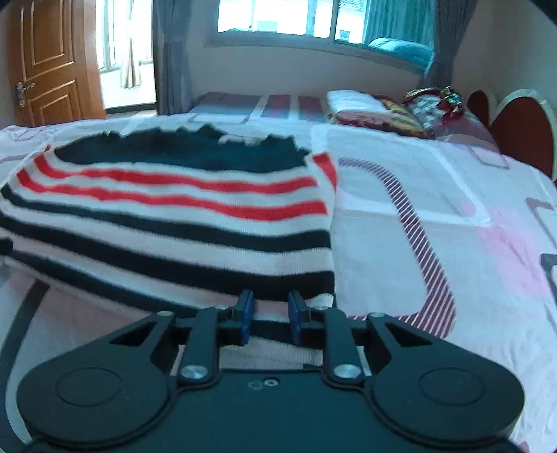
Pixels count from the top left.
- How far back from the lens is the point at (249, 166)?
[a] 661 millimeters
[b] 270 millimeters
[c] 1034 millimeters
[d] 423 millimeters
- b
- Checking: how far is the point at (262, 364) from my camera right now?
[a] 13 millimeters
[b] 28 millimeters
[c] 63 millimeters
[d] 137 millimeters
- d
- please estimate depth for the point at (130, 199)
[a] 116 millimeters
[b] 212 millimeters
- b
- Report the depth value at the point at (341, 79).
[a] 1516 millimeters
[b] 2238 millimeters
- a
